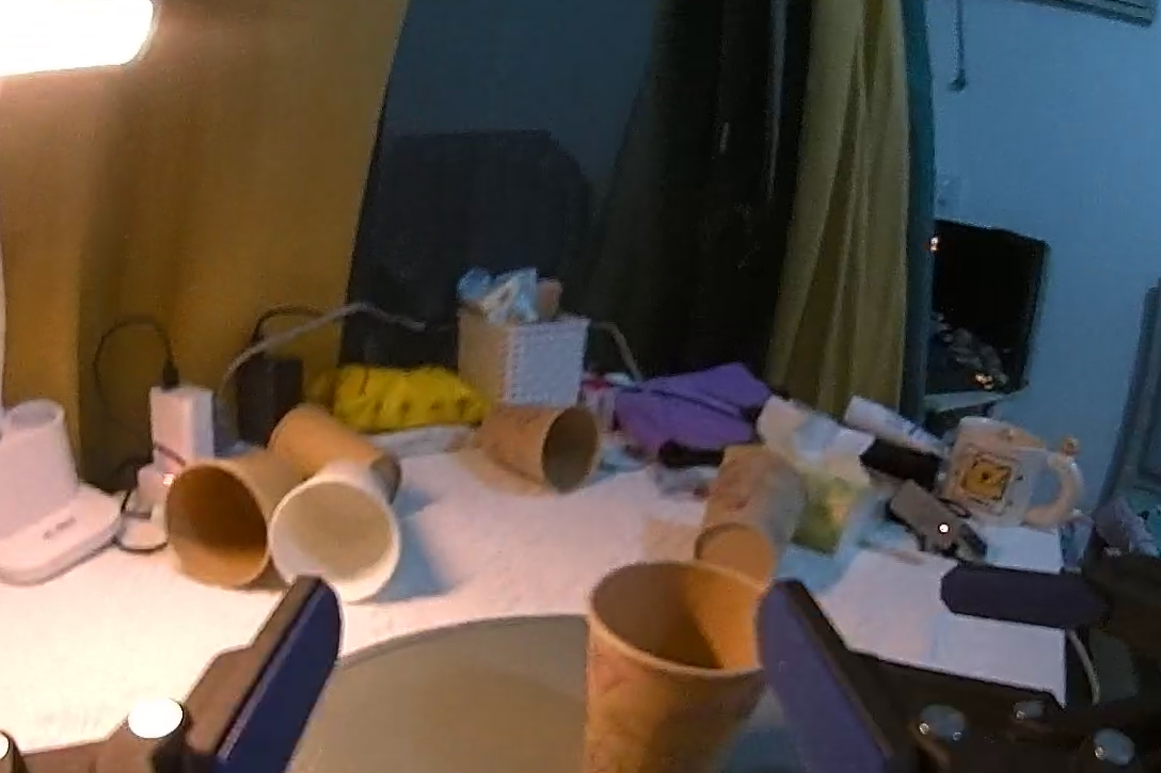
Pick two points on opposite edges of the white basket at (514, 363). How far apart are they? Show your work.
Actual size: about 12.0 cm
Opposite edges: (459, 357), (584, 361)
Size in the image = sqrt((584 - 459)^2 + (361 - 357)^2) = 125 px
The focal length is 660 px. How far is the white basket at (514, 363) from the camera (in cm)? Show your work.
Depth = focal length * actual size / size in the image = 660 * 12.0 / 125 = 63.4 cm
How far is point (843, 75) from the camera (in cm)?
101.0
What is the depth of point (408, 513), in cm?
45.7
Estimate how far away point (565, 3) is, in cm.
99.0
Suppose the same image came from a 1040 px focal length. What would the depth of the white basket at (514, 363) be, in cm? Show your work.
Depth = focal length * actual size / size in the image = 1040 * 12.0 / 125 = 99.8 cm
